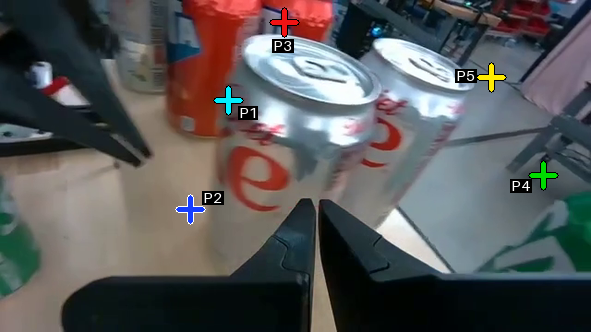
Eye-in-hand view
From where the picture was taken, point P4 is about 2467 mm away.
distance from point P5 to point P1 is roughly 5171 mm
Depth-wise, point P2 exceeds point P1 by 92 mm.
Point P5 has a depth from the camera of 4244 mm.
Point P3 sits 219 mm from the camera.
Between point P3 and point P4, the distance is 3075 mm.
